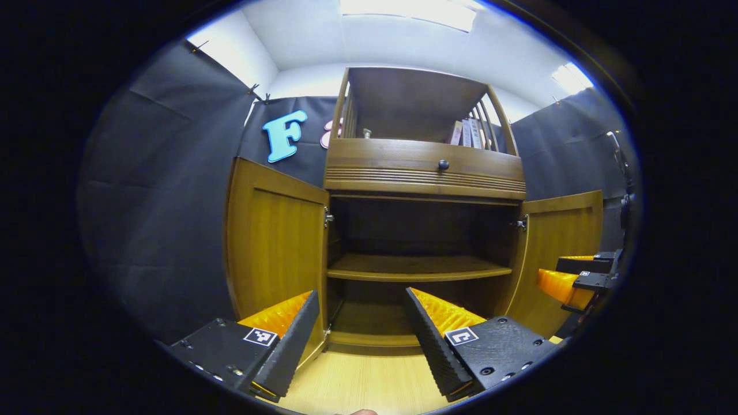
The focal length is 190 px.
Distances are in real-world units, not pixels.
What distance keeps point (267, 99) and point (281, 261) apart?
118.1 centimetres

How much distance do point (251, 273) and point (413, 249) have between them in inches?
25.58

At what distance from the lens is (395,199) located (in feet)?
1.313

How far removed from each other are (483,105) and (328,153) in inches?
25.58

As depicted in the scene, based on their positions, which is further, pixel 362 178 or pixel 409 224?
pixel 409 224

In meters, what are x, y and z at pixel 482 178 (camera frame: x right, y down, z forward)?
(0.279, -0.087, 0.377)

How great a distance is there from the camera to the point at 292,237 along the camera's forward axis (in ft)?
0.912

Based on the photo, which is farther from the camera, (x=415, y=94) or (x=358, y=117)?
(x=358, y=117)

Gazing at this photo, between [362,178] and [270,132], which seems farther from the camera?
[270,132]

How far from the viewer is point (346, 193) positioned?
1.322 feet

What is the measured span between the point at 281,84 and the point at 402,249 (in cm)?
167.2

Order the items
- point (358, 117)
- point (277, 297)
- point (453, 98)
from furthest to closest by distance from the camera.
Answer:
point (358, 117), point (453, 98), point (277, 297)

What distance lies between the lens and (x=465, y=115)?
2.126 ft

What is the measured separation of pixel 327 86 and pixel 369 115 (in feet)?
2.207

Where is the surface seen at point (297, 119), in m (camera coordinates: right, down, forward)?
(-0.390, -0.586, 0.870)

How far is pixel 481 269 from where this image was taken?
0.411 m

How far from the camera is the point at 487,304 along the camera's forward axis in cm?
44.7

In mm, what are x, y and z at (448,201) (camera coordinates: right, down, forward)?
(183, -24, 387)

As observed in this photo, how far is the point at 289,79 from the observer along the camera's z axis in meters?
1.084

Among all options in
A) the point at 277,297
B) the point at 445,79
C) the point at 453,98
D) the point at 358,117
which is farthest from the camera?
the point at 358,117

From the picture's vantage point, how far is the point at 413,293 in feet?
0.438

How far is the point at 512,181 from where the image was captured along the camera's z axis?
14.29 inches

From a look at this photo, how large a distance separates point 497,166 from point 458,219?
39.2 centimetres
